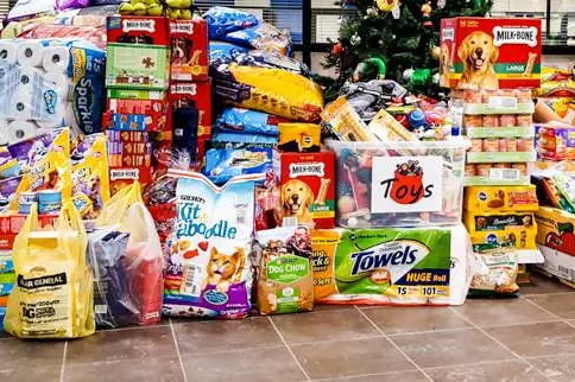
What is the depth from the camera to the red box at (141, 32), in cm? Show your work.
Edge pixels: (106, 28), (168, 30)
True size parallel to the image plane ≈ 29.6 cm
Size in the image = √((168 - 106)² + (30 - 28)²) = 62 px
Focal length ≈ 840 px
Distance from the camera = focal length × true size / size in the image = 840 × 29.6 / 62 = 401.0 cm
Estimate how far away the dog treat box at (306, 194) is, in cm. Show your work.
Edge pixels: (315, 151), (315, 228)
True size parallel to the image plane ≈ 33.7 cm
Size in the image = 228 - 151 = 77 px
Distance from the camera = focal length × true size / size in the image = 840 × 33.7 / 77 = 367.6 cm
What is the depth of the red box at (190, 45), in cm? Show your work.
Edge pixels: (188, 19), (190, 81)
True size parallel to the image plane ≈ 30.4 cm
Size in the image = √((190 - 188)² + (81 - 19)²) = 62 px
Distance from the camera = focal length × true size / size in the image = 840 × 30.4 / 62 = 411.9 cm
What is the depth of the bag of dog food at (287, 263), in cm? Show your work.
Edge pixels: (284, 224), (288, 313)
True size parallel to the image plane ≈ 36.9 cm
Size in the image = √((288 - 284)² + (313 - 224)²) = 89 px
Distance from the camera = focal length × true size / size in the image = 840 × 36.9 / 89 = 348.3 cm
